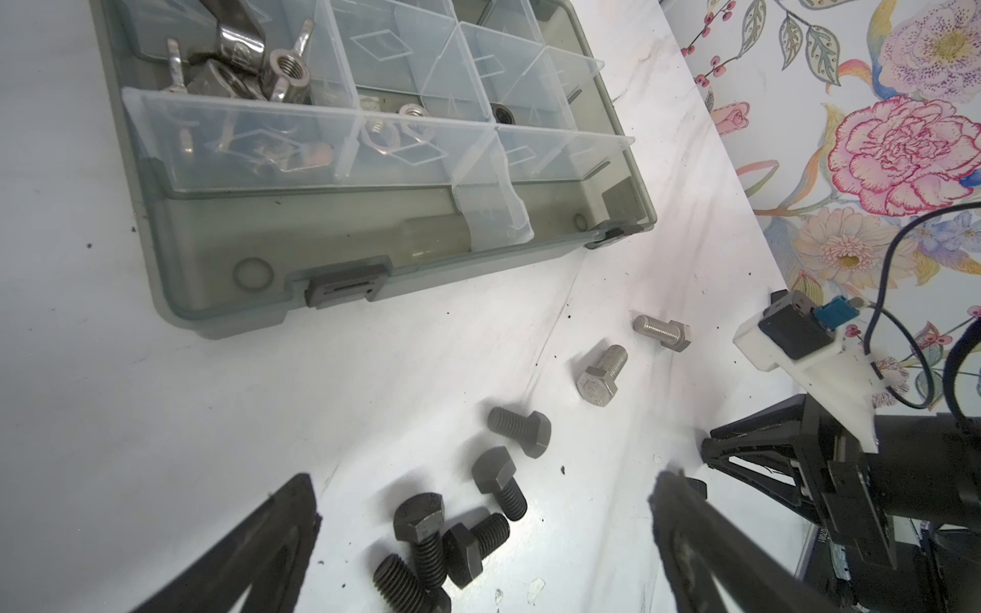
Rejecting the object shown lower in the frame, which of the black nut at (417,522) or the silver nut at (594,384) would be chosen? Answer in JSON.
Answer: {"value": "the silver nut"}
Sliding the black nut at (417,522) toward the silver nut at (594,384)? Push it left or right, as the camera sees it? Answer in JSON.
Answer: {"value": "right"}
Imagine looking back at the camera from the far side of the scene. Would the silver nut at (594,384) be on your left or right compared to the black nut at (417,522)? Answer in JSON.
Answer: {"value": "left"}
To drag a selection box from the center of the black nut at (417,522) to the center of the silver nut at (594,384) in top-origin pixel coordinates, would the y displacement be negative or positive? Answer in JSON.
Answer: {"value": "negative"}
